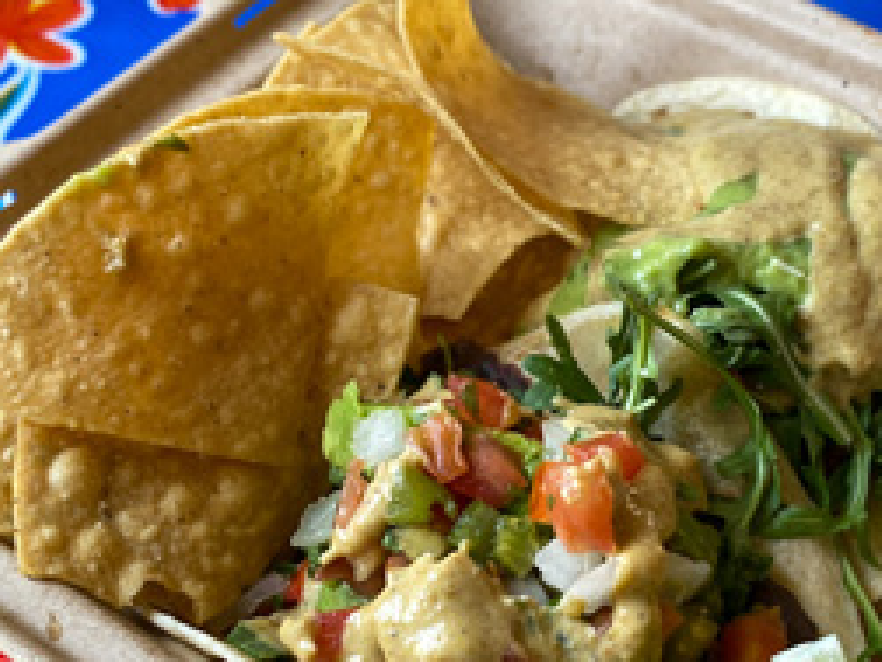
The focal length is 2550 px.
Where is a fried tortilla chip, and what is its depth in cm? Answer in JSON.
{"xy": [166, 292], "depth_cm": 49.0}
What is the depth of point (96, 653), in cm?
45.0
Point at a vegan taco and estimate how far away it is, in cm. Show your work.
Pixel: (530, 614)
Edge pixels: (236, 635), (845, 593)
Size in the image = sqrt((845 - 236)^2 + (635 - 593)^2) = 610 px
Physical size: about 10.9 cm
Depth = focal length * physical size / size in the image = 2550 * 10.9 / 610 = 45.6 cm
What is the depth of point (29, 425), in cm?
47.2
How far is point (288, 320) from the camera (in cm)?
50.5
